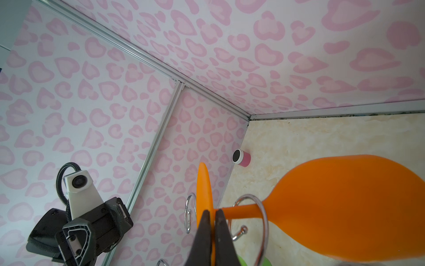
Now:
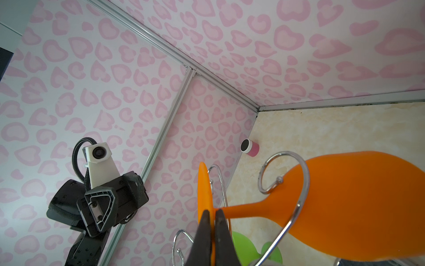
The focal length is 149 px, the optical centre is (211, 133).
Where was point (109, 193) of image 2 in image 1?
[85, 227]
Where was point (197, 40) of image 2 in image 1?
[183, 56]
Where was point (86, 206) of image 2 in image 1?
[64, 240]
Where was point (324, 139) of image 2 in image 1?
[310, 150]
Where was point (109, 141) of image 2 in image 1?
[99, 158]
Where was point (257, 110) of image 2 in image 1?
[249, 119]
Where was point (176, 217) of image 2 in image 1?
[170, 232]
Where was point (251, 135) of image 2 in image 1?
[243, 144]
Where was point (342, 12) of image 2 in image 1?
[314, 33]
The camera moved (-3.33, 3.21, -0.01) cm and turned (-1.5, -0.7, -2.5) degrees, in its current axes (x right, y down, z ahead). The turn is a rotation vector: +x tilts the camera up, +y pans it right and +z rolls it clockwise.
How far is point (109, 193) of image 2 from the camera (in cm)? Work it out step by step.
Match in image 1: (85, 227)
Lens distortion: small, but non-square pixels can throw off triangulation
Depth by eye ≈ 22.0 cm
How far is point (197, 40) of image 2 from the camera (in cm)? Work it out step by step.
Match in image 1: (183, 56)
Lens distortion: small, but non-square pixels can throw off triangulation
Depth by eye ≈ 53.3 cm
